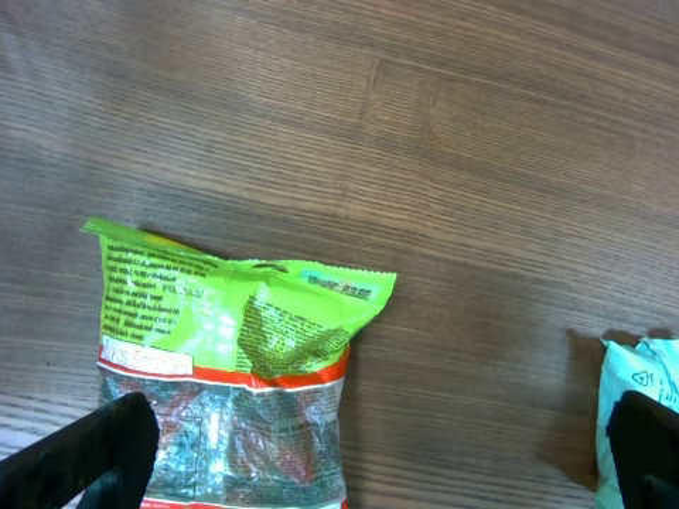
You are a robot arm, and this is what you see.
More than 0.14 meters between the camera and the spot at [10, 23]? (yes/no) yes
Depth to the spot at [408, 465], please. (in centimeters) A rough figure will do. 27 centimeters, roughly.
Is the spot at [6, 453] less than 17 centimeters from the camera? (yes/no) no
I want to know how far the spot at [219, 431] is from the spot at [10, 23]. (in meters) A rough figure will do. Straight line: 0.23 meters.
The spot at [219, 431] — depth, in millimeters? That's 230 millimeters.
